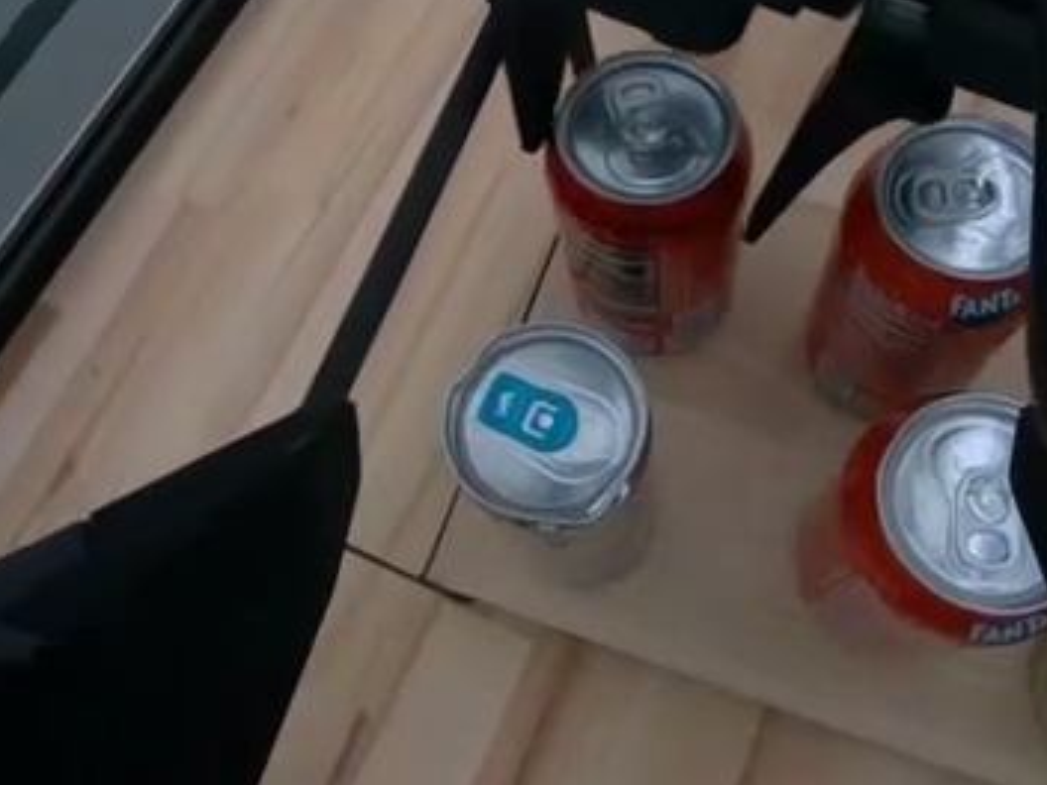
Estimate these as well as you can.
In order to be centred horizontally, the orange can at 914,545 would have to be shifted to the left.
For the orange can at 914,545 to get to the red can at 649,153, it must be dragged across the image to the left.
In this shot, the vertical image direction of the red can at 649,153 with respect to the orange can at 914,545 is up.
